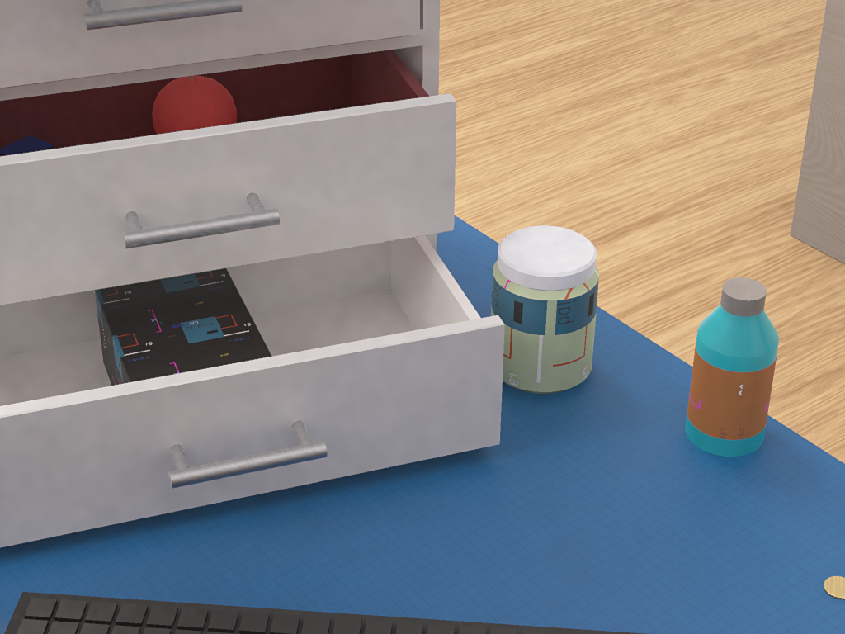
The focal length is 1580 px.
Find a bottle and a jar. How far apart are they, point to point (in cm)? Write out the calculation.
Bottle: pixel (733, 372), depth ≈ 109.0 cm
Jar: pixel (546, 307), depth ≈ 114.2 cm
Difference in the image plane ≈ 13.3 cm
Depth difference = 114.2 - 109.0 = 5.2 cm
Straight-line distance = √(difference in the image plane² + depth difference²) = √(13.3² + 5.2²) = 14.3 cm
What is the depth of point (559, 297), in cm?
114.0
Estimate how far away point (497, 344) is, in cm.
106.7
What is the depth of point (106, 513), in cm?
103.4
